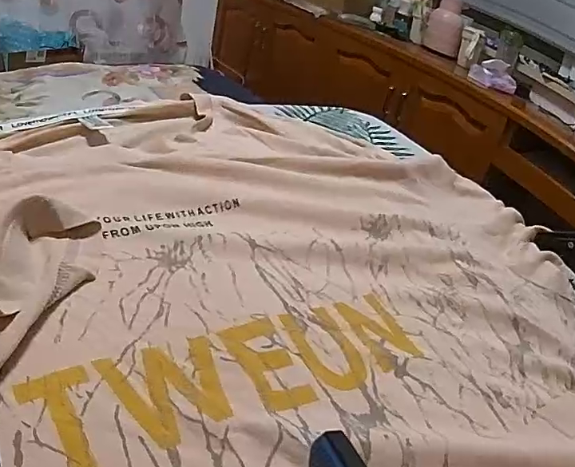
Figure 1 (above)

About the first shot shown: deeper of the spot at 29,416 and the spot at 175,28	spot at 175,28
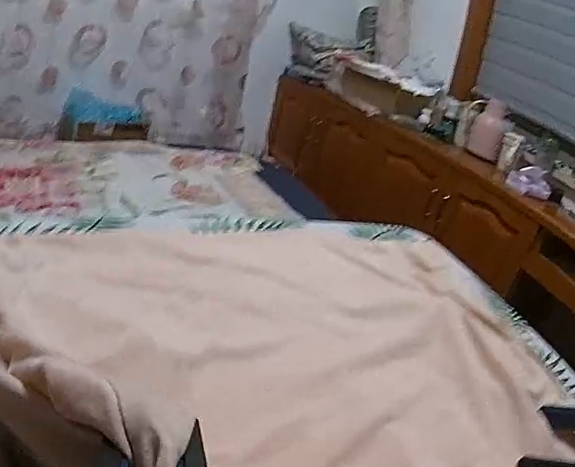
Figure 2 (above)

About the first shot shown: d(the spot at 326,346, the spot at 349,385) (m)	0.022
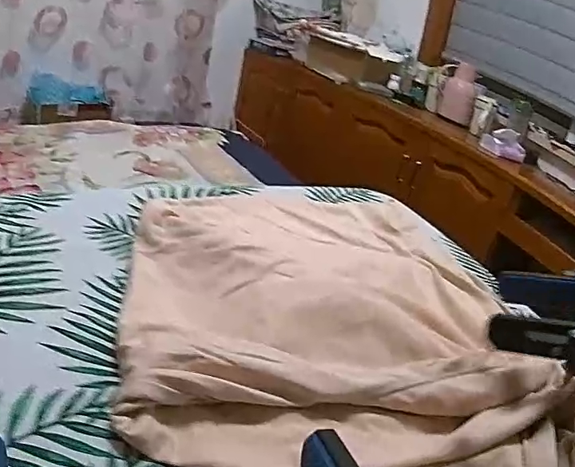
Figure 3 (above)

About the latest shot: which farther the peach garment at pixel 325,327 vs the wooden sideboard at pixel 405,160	wooden sideboard
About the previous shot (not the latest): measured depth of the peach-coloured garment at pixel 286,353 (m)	0.310
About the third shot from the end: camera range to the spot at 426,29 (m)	1.707
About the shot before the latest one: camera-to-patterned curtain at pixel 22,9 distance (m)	1.589
